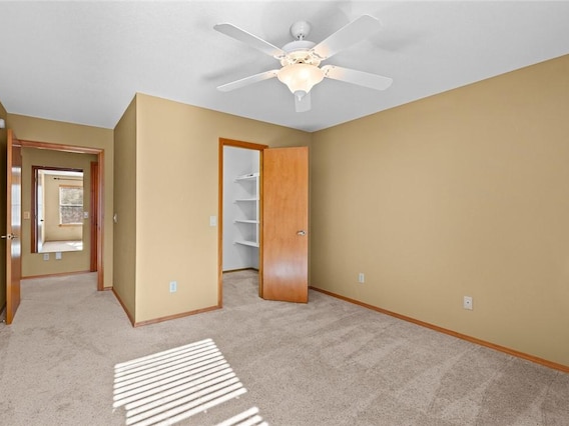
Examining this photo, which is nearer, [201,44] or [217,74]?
[201,44]

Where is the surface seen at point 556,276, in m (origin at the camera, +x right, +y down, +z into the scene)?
(2.09, 0.49, 2.34)

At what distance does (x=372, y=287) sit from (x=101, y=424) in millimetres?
2904

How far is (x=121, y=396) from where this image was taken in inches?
73.7

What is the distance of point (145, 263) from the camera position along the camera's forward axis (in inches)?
121

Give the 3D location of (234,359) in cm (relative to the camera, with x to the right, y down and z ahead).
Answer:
(-39, 116, 237)

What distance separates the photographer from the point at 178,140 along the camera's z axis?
3.28 m

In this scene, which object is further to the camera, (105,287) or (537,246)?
(105,287)

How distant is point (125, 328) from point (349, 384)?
2.20 metres

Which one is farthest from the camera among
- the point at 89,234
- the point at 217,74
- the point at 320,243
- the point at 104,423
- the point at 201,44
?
the point at 89,234

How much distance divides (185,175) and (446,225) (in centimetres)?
277

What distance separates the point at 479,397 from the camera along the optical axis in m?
1.95

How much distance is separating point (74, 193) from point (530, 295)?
6.90 meters

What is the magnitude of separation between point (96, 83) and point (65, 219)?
4.00 m

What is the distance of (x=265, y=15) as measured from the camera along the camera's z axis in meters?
1.80

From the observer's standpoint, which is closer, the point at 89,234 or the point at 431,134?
the point at 431,134

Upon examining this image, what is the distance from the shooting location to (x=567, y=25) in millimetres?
1939

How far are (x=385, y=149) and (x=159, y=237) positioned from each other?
107 inches

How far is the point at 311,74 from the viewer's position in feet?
6.34

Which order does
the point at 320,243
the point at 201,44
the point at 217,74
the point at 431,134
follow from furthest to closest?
the point at 320,243
the point at 431,134
the point at 217,74
the point at 201,44

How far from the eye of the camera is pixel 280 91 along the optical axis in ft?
9.79

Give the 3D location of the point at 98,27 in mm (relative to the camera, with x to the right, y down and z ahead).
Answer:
(-1202, -1201, 1926)

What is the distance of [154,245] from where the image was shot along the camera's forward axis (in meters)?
3.13
